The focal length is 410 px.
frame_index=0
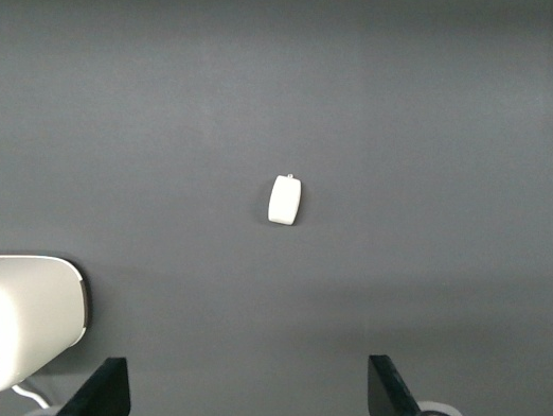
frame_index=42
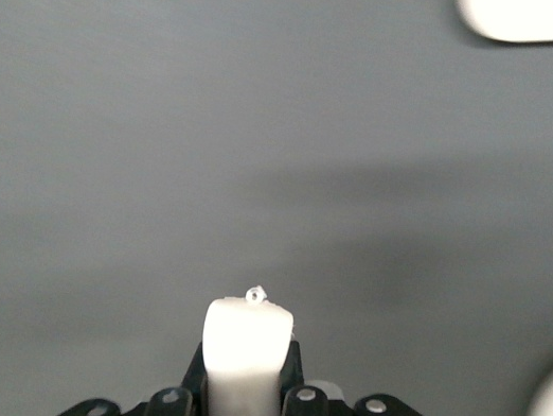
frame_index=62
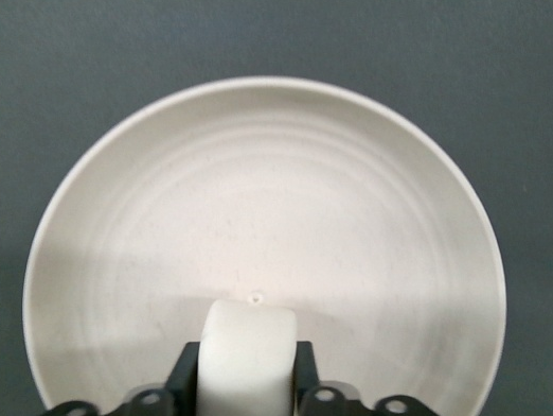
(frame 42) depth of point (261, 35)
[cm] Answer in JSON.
{"estimate_cm": 29.5}
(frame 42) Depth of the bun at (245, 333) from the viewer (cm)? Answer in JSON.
{"estimate_cm": 13.1}
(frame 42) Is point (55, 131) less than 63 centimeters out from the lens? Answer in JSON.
{"estimate": true}
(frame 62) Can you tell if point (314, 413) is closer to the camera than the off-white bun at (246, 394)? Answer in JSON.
{"estimate": true}
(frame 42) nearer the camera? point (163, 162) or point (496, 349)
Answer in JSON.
{"estimate": "point (163, 162)"}
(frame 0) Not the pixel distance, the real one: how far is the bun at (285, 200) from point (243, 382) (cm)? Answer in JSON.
{"estimate_cm": 27.9}
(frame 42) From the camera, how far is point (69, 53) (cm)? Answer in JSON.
{"estimate_cm": 29.2}
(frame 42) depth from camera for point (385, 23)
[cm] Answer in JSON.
{"estimate_cm": 29.7}
